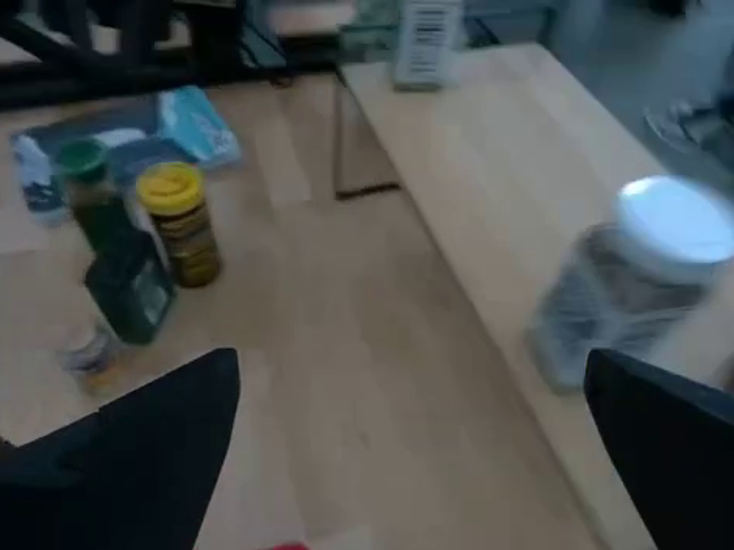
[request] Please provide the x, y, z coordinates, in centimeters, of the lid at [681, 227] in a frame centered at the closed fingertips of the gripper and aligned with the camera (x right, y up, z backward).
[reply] (10.5, 3.9, -7.6)
